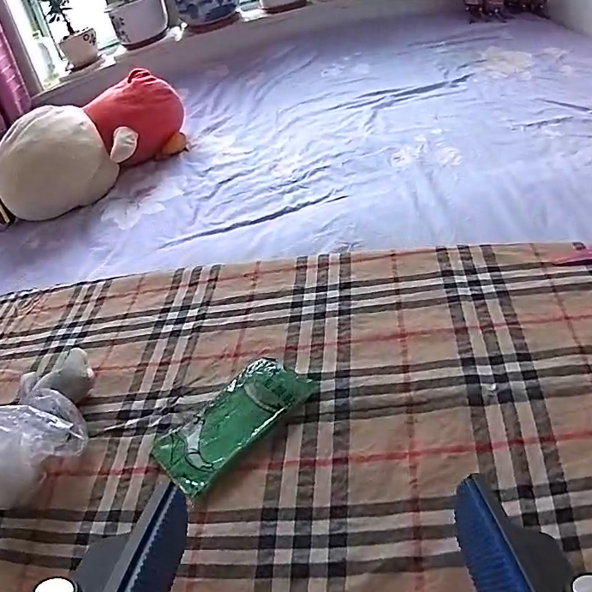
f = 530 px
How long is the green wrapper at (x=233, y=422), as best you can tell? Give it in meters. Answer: That's around 0.089m.
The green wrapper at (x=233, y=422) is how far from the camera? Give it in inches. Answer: It's about 10.7in away.
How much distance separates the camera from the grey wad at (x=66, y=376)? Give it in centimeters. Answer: The grey wad at (x=66, y=376) sits about 30.5cm away.
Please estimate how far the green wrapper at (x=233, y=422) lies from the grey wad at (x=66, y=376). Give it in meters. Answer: Estimated: 0.121m.
